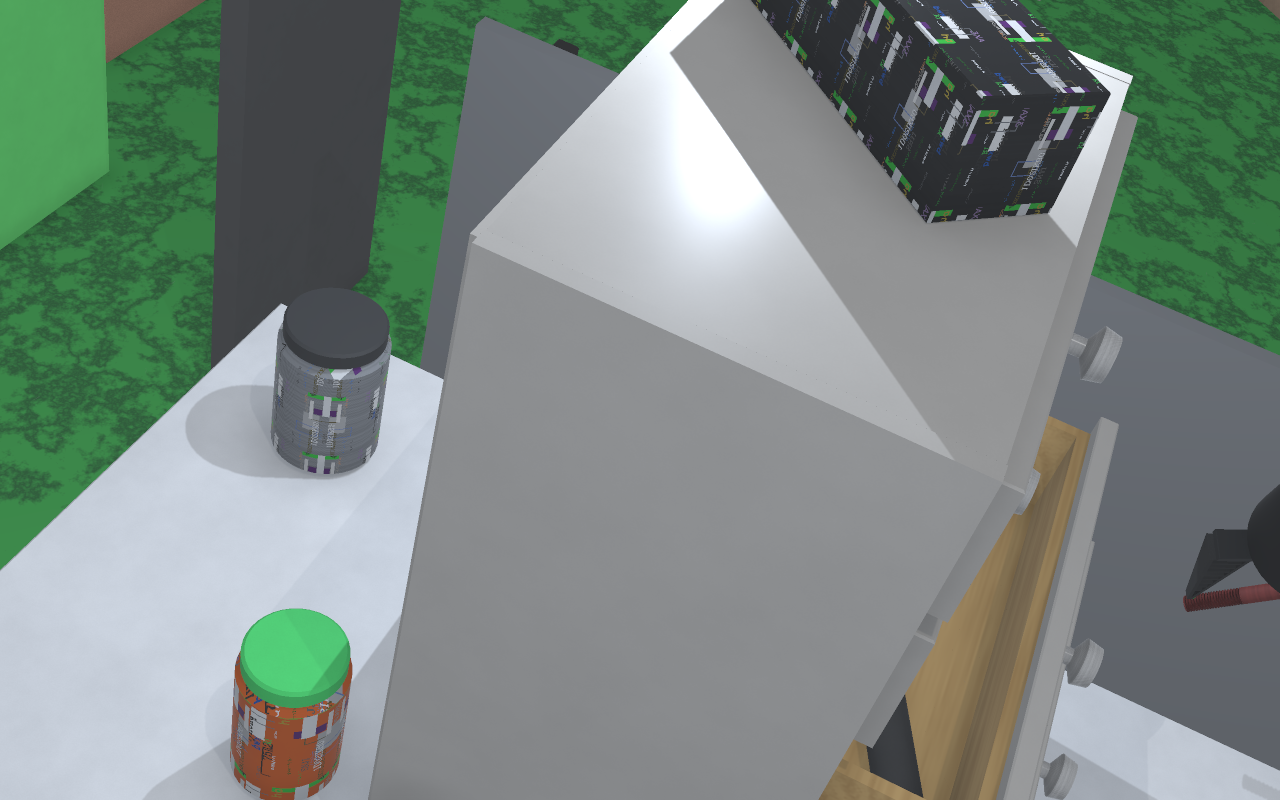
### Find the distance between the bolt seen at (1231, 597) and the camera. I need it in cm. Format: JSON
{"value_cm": 99.5}

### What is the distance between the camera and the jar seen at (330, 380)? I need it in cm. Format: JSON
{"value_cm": 103.6}

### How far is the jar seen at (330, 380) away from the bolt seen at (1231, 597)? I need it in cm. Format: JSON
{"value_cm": 64.2}

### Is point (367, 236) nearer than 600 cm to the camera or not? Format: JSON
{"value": true}

